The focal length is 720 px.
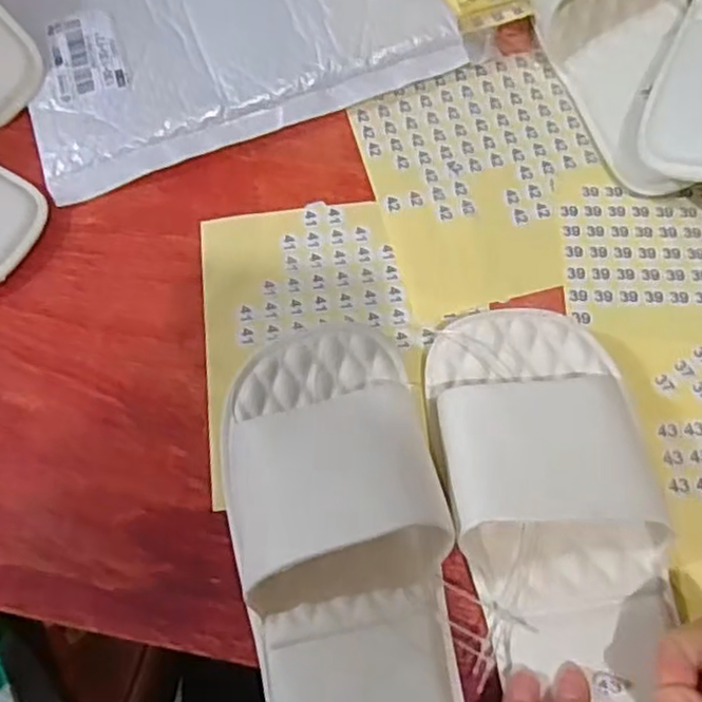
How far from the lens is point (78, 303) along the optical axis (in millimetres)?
413

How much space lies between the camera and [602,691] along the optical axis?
1.033 ft

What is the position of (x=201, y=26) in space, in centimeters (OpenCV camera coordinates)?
(-9.7, -21.1, 46.3)

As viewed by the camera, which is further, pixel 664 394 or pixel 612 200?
pixel 612 200

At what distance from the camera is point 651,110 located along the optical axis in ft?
1.286

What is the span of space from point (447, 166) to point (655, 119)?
120mm

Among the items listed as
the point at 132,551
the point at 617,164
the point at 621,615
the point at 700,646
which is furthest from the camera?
the point at 617,164

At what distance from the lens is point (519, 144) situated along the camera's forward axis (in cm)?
44.2

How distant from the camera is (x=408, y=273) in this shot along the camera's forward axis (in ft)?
1.346

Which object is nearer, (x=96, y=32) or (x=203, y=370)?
(x=203, y=370)

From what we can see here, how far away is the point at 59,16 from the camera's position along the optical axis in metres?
0.472

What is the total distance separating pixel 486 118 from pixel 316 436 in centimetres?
23.7

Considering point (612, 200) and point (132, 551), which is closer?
point (132, 551)

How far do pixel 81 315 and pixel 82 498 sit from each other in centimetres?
10.4

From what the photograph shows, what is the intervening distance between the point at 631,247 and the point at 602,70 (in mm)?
119

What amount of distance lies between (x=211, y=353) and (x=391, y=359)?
0.324 feet

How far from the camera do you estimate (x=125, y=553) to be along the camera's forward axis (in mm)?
361

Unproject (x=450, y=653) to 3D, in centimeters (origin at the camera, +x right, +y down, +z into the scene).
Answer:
(4.4, 13.4, 32.7)

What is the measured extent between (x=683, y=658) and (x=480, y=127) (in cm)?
31.1

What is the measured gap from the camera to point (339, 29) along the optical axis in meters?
0.457

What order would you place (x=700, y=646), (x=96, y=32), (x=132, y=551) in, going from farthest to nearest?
1. (x=96, y=32)
2. (x=132, y=551)
3. (x=700, y=646)

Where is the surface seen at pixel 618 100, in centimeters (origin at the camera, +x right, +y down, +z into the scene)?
(16.2, -15.2, 42.7)

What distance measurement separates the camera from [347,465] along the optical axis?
0.335 meters
